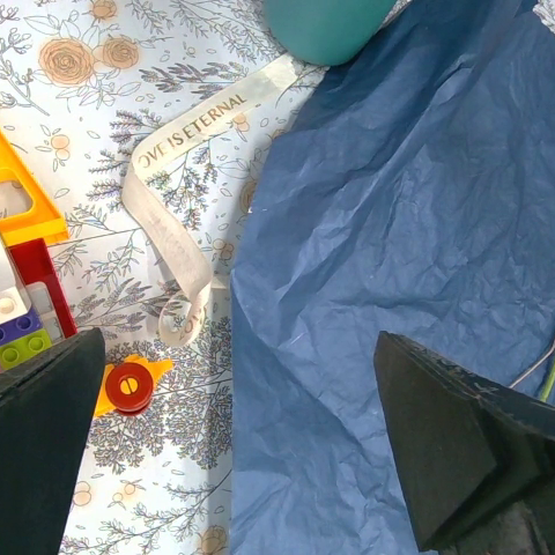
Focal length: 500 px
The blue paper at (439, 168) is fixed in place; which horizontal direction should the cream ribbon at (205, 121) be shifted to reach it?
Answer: right
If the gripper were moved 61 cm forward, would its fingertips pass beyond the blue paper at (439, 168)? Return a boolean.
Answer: true
